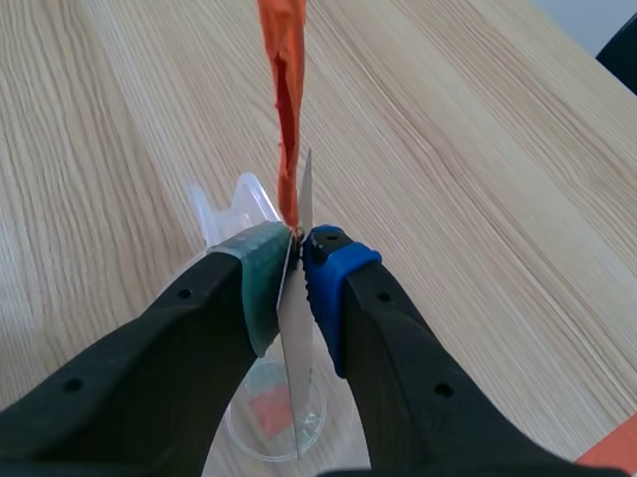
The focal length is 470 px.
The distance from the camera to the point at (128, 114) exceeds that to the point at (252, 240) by 200 mm.
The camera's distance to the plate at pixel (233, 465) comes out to 213 mm.
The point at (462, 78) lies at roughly 374 mm from the camera.
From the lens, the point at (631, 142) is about 359 mm away.
